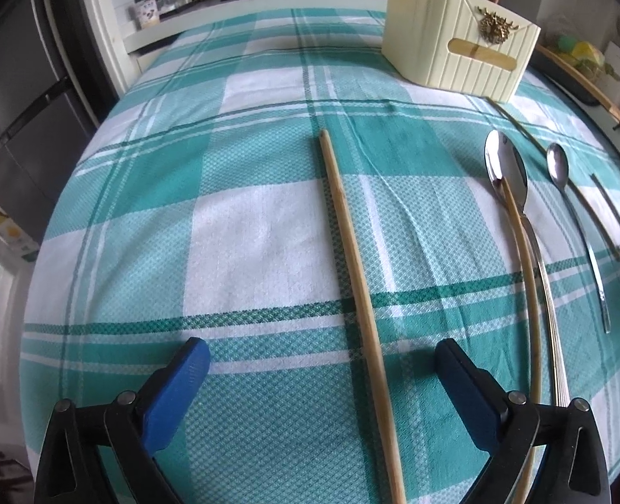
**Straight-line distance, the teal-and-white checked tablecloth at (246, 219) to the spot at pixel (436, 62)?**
0.246 metres

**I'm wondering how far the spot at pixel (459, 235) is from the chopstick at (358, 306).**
0.076 metres

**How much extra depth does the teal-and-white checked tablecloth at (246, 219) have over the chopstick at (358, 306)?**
0.030 metres

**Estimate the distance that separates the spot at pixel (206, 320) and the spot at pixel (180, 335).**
0.016 metres

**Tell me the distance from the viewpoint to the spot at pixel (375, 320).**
0.114 metres

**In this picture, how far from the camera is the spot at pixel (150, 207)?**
0.154 metres

